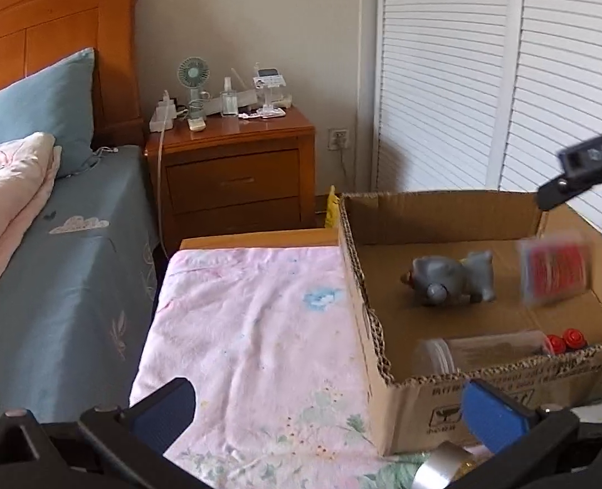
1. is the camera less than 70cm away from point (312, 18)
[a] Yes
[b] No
[b] No
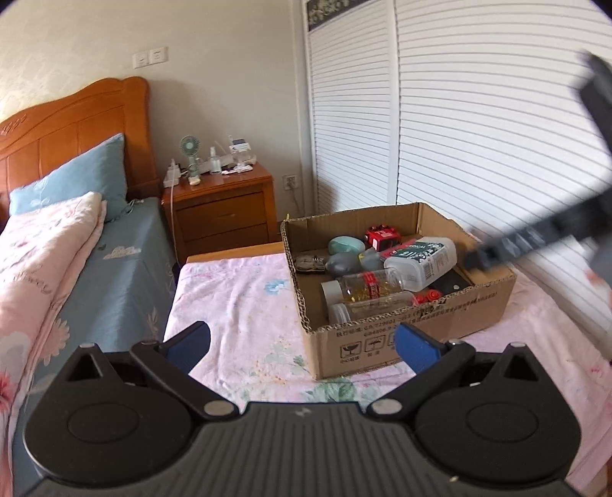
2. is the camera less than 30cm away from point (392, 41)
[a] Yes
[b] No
[b] No
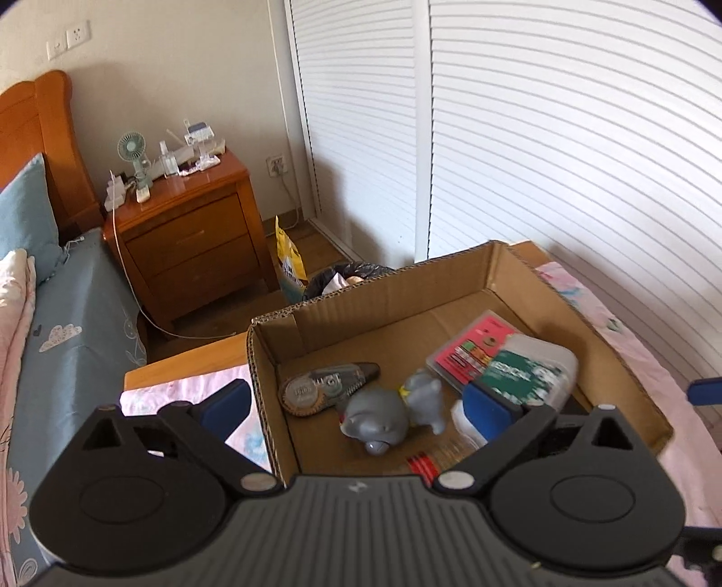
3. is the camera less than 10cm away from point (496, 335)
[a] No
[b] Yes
[a] No
